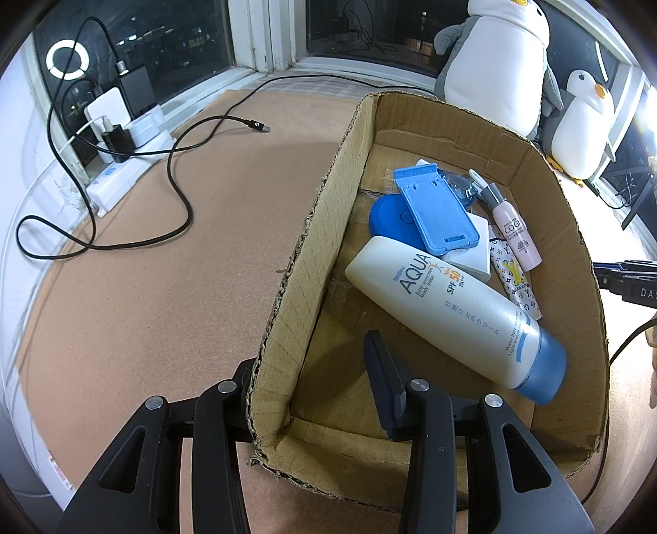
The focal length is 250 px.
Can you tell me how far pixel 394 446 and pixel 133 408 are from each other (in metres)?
0.155

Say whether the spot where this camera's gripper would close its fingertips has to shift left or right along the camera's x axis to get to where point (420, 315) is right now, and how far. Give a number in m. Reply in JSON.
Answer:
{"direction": "right", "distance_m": 0.048}

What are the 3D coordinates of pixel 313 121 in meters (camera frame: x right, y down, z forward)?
(-0.010, -0.178, 0.258)

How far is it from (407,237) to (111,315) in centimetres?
21.7

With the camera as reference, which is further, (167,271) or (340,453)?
(167,271)

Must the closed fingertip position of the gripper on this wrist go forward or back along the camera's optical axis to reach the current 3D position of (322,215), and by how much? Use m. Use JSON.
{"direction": "back", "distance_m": 0.024}

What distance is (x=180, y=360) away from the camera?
0.128 metres

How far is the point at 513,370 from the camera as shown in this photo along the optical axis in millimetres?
92

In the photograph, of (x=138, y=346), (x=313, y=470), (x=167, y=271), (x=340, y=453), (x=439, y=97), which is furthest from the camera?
(x=439, y=97)

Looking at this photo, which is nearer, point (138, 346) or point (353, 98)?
point (138, 346)

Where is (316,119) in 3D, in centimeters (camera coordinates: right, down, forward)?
(-0.6, -18.5, 26.3)

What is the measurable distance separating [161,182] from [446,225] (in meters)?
0.262

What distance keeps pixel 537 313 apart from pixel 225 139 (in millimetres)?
335

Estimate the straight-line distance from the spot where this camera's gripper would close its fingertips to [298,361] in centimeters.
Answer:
2.2

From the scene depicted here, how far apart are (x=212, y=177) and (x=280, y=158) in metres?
0.067

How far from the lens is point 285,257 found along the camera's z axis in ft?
0.538

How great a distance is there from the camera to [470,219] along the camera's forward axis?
0.139 meters

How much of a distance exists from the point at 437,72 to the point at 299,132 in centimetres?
34.9

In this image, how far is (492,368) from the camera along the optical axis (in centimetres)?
9.8

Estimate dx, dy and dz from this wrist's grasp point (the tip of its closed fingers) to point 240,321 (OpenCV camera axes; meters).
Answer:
(-0.048, -0.007, 0.012)

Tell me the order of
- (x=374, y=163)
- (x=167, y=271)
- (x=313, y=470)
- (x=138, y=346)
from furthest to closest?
(x=374, y=163) > (x=167, y=271) > (x=138, y=346) > (x=313, y=470)

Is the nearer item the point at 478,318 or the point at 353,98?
the point at 478,318

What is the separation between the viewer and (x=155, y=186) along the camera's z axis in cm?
20.9

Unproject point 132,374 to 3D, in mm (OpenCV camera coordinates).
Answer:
(-123, 65, 121)

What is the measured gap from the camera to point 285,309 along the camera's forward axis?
0.082 meters

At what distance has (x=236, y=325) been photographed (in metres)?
0.141

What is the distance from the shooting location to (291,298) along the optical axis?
0.086 metres
